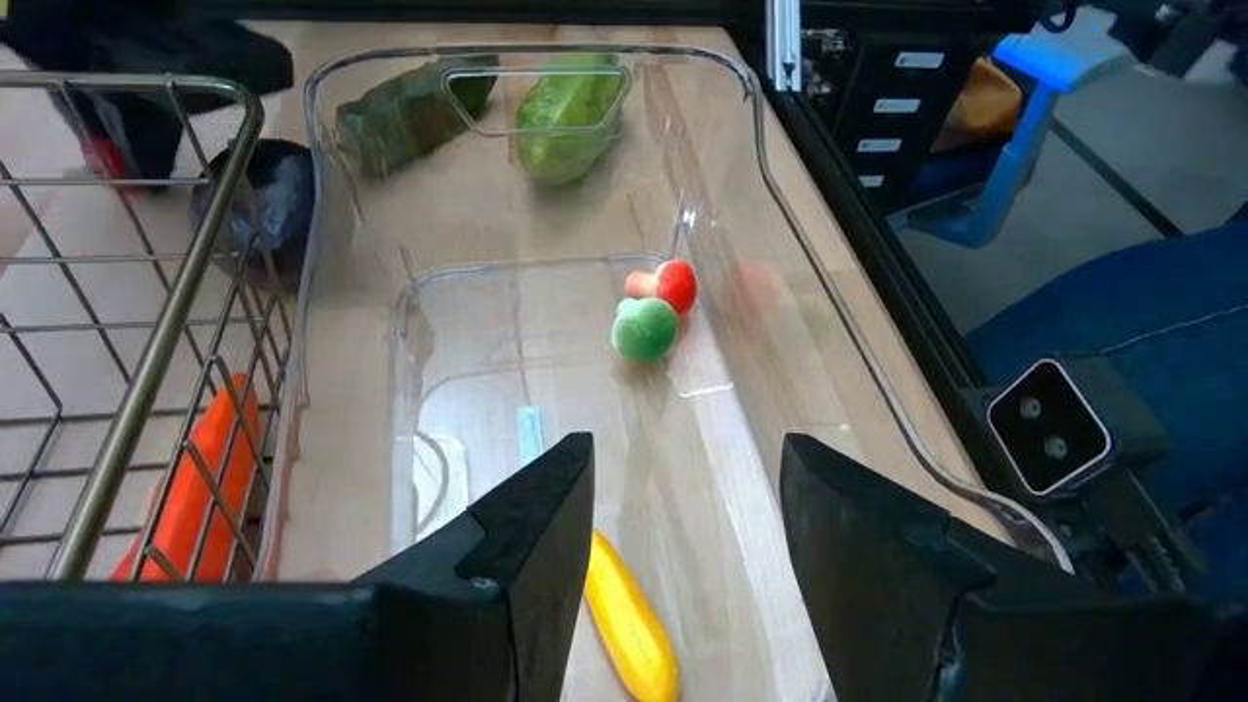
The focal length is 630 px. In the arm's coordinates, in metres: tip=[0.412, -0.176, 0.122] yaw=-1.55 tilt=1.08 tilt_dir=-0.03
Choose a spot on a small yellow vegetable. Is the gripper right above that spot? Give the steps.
Small yellow vegetable: at (626, 621)
Where the gripper would land: (627, 671)
Gap right in the image ≈ -0.001 m
Gap up in the image ≈ 0.015 m
Image right, in the arm's axes = (cos(yaw), sin(yaw)) = (cos(-1.55), sin(-1.55)) = (0.021, -1.000)
Image up, in the arm's axes = (-sin(yaw), cos(yaw)) = (1.000, 0.021)
Move = gap right × image right + gap up × image up = -0.001 × (0.021, -1.000) + 0.015 × (1.000, 0.021) = (0.015, 0.001) m
Target = tip + move = (0.412, -0.176) + (0.015, 0.001) = (0.427, -0.175) m
Length of the move = √(0.015² + 0.001²) = 0.015 m
Lined up (within 0.02 m)? 0.015 < 0.02, so yes
